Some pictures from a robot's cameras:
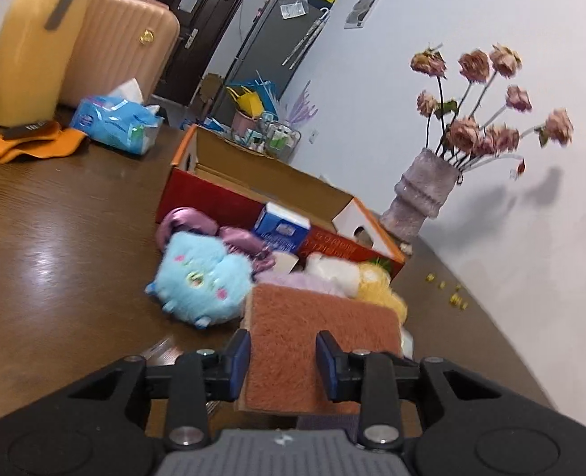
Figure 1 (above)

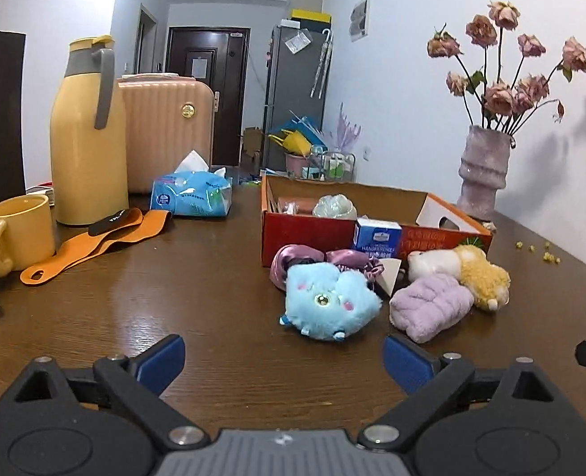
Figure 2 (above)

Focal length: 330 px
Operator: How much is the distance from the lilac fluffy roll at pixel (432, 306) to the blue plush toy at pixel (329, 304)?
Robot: Roughly 0.104m.
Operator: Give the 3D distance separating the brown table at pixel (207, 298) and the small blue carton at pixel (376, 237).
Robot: About 0.199m, straight-line.
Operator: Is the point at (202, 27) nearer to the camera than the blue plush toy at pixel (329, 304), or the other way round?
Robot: The closer one is the blue plush toy at pixel (329, 304).
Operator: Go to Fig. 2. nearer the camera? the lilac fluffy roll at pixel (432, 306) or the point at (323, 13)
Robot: That's the lilac fluffy roll at pixel (432, 306).
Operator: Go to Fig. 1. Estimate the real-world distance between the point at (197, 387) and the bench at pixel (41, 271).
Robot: Straight line: 0.223m.
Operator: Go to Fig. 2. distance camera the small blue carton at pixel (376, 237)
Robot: I'd say 0.376m.
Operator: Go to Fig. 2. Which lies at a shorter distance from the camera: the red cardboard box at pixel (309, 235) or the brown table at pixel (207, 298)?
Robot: That's the brown table.
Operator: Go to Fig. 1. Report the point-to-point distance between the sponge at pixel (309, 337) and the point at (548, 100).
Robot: Somewhere around 1.028m.
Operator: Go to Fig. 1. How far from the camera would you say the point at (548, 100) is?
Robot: 0.703m from the camera.
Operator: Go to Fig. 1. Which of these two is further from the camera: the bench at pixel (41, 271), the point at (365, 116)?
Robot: That would be the point at (365, 116).
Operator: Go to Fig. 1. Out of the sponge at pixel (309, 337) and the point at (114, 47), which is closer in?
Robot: The sponge at pixel (309, 337) sits closer.
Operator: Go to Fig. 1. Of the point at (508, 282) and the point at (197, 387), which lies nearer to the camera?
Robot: That would be the point at (197, 387).
